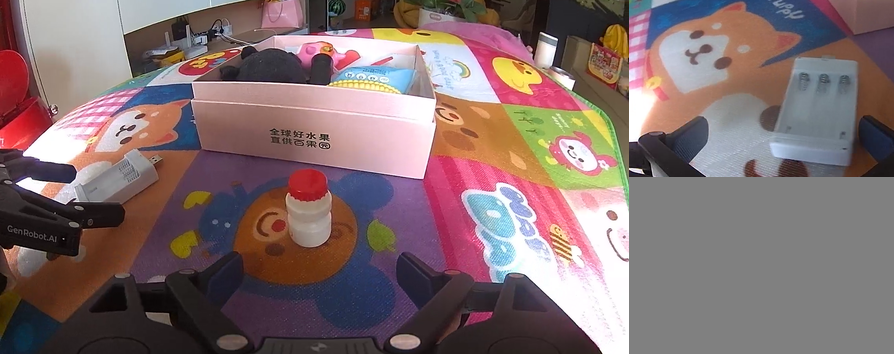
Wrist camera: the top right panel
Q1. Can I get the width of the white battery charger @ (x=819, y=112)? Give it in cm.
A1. 4.9

